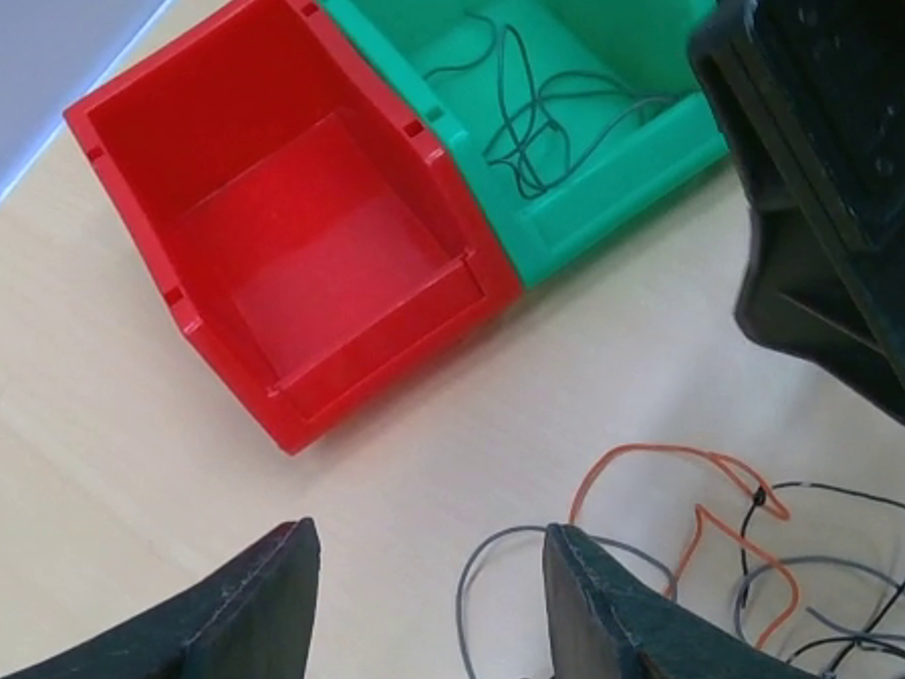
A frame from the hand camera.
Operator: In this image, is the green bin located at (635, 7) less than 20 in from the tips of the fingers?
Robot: Yep.
